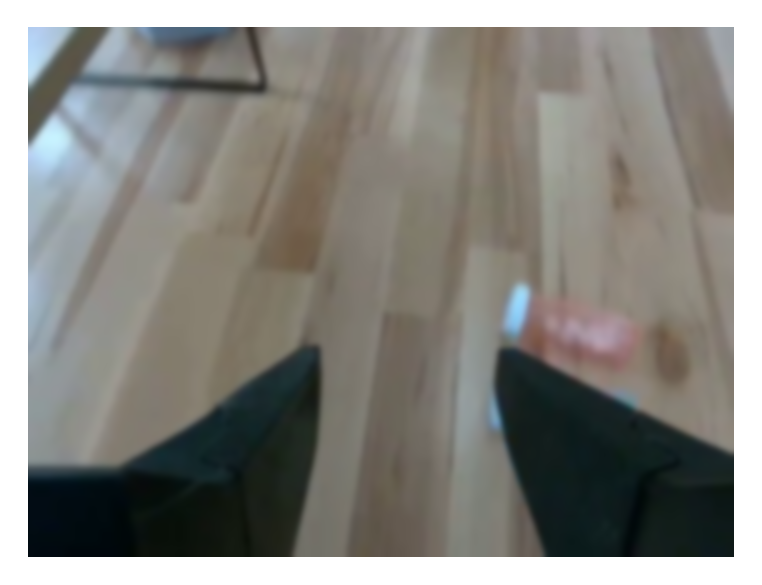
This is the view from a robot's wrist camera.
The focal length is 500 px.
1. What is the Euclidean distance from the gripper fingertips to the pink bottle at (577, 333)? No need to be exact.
0.18 m
